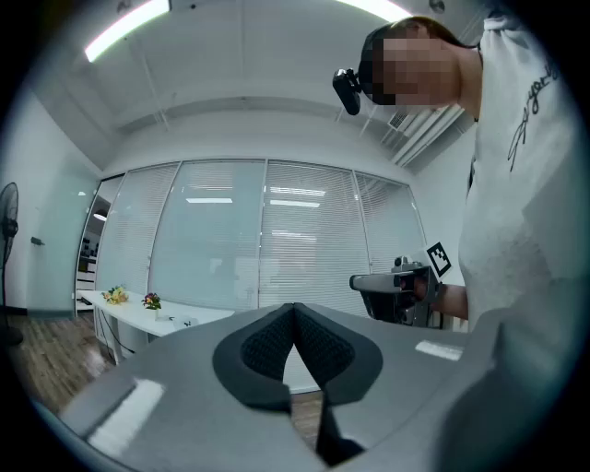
**Is the spot at (393,179) nearer to the camera than the spot at (206,153), or the other way round?**
spot at (206,153)

**Distance of the spot at (275,287) from the lens, in cm? Just the number.**
111

**If I'm looking through this camera, how far away is the spot at (204,165), in cm? Just the number.**
136

**Which is the closer of the two, the spot at (241,249) or the spot at (400,150)?**
spot at (241,249)

**What is the true 3D distance from the spot at (393,179) to the spot at (206,153), in cm? Just the number.**
256

**The spot at (288,204) is how far from the camera, in cm? Just the number.**
135

**Now find how far the spot at (275,287) is from the spot at (204,165). (in cm) Just the number.**
156

